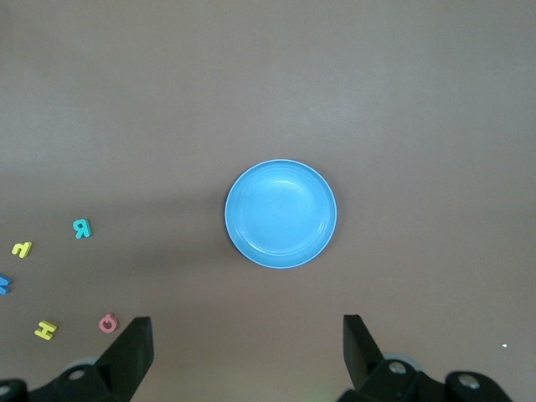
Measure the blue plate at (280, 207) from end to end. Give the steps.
Physical size ≈ 19.6 cm
Endpoints: (225, 214), (336, 214)
Apparent size = 336 − 225 = 111 px
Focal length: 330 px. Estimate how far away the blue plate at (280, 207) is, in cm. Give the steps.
Distance from the camera = focal length × physical size / apparent size = 330 × 19.6 / 111 = 58.3 cm
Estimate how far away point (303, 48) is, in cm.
54.8
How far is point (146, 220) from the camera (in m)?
0.60
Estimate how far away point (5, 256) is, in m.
0.61
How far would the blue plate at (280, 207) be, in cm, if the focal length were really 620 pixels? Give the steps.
Distance from the camera = focal length × physical size / apparent size = 620 × 19.6 / 111 = 109.5 cm
